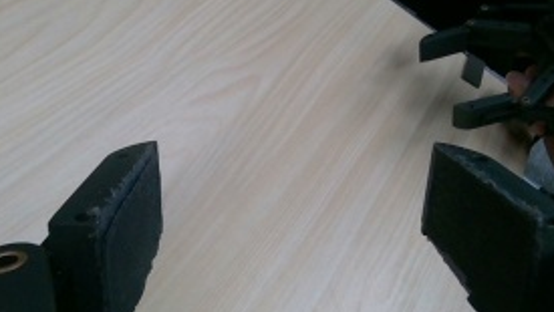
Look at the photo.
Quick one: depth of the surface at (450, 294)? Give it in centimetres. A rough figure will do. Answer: 31 centimetres, roughly.
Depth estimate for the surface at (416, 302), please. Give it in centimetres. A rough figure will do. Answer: It's roughly 30 centimetres from the lens.
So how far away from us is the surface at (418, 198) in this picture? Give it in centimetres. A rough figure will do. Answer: Approximately 35 centimetres.
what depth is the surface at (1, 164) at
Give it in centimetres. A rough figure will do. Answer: I'd estimate 25 centimetres.
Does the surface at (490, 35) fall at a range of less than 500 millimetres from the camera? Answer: yep
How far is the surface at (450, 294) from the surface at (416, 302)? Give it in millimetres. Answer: I get 31 millimetres.
